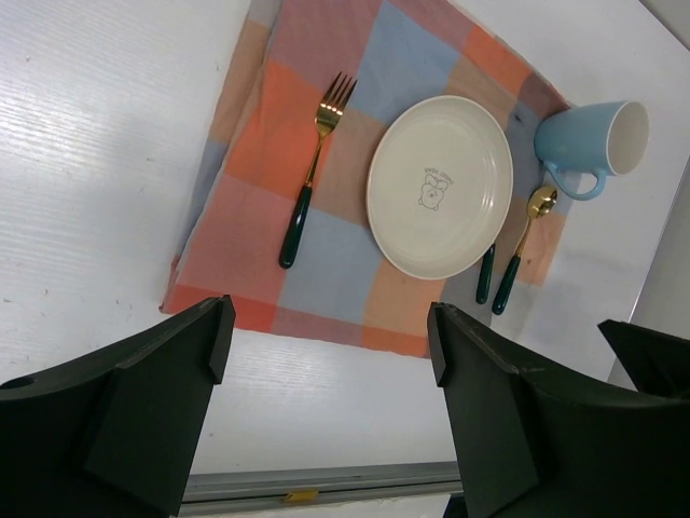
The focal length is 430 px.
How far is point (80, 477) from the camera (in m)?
0.072
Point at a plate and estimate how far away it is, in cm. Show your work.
Location: (439, 186)
Edge pixels: (439, 96), (439, 277)
Apparent size = 277 - 96 = 181 px
True size ≈ 20.0 cm
Depth = focal length * true size / apparent size = 430 * 20.0 / 181 = 47.5 cm
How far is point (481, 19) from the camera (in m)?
0.459
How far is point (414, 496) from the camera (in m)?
0.590
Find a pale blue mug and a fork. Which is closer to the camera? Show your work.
Pale blue mug: at (597, 139), depth ≈ 44.8 cm
Fork: at (329, 112), depth ≈ 39.9 cm
Comparison: 39.9 < 44.8
Closer to the camera: fork
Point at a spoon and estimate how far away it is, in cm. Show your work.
Location: (542, 200)
Edge pixels: (491, 307), (549, 185)
Apparent size = sqrt((549 - 491)^2 + (307 - 185)^2) = 135 px
True size ≈ 17.8 cm
Depth = focal length * true size / apparent size = 430 * 17.8 / 135 = 56.7 cm
